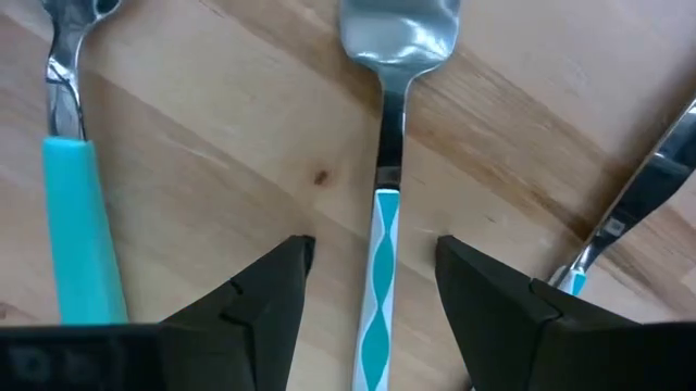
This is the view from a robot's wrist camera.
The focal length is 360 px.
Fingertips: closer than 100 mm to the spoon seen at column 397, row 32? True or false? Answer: true
